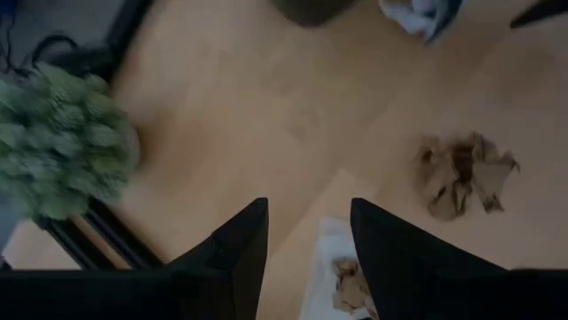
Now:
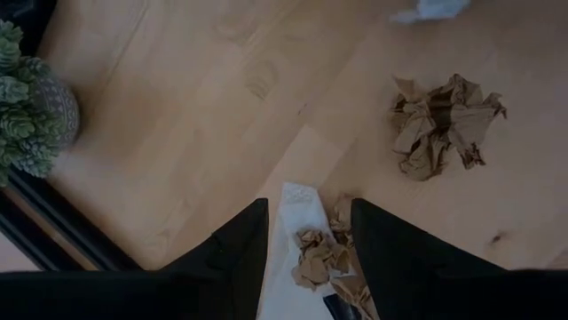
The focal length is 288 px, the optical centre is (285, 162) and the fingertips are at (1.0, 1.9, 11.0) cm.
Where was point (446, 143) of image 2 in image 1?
[469, 190]
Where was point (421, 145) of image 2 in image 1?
[446, 191]
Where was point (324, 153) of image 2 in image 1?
[358, 192]
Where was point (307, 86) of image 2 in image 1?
[343, 134]
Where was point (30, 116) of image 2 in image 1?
[115, 157]
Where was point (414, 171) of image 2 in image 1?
[440, 212]
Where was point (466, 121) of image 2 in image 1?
[486, 175]
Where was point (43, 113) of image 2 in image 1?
[120, 151]
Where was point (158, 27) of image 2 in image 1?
[214, 76]
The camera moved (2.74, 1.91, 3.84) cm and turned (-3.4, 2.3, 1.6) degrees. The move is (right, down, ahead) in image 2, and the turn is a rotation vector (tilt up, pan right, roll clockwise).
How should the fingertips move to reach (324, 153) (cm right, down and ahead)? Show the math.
Same point in image 1: (358, 192)
Lens distortion: small
Corrected for the turn = (358, 192) rotated by (3.4, -2.3, -1.6) degrees = (346, 173)
Disparity in x = 346 − 324 = 22 px
Pixels from centre = 346 − 285 = 61 px
Depth = (focal length × move right − pixels from centre × move ahead) ÷ disparity = (288 × 2.74 − 61 × 3.84) ÷ 22 = (789.12 − 234.24) ÷ 22 = 554.88 ÷ 22 = 25.2 cm
Right of the camera = (x − centre x) × depth ÷ focal length = (324 − 285) × 25.2 ÷ 288 = 3.4 cm
Down from the camera = (y − centre y) × depth ÷ focal length = (153 − 162) × 25.2 ÷ 288 = -0.8 cm
From the fingertips = (right, down, depth) − fingertips = (3.4, -0.8, 25.2) − (1.0, 1.9, 11.0) = (2.4, -2.7, 14.2) cm
Would closing now pinch that exact spot? no
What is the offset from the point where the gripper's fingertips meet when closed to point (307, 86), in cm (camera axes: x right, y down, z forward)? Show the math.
Same point in image 1: (343, 134)
Lens distortion: small
Corrected for the turn = (343, 134) rotated by (3.4, -2.3, -1.6) degrees = (330, 115)
Disparity in y = 115 − 86 = 29 px
Pixels from centre = 115 − 162 = -47 px
Depth = (focal length × move down − pixels from centre × move ahead) ÷ disparity = (288 × 1.91 − (-47) × 3.84) ÷ 29 = (550.08 − (-180.48)) ÷ 29 = 730.56 ÷ 29 = 25.2 cm
Right of the camera = (x − centre x) × depth ÷ focal length = (307 − 285) × 25.2 ÷ 288 = 1.9 cm
Down from the camera = (y − centre y) × depth ÷ focal length = (86 − 162) × 25.2 ÷ 288 = -6.7 cm
From the fingertips = (right, down, depth) − fingertips = (1.9, -6.7, 25.2) − (1.0, 1.9, 11.0) = (0.9, -8.6, 14.2) cm
Would closing now pinch that exact spot? no
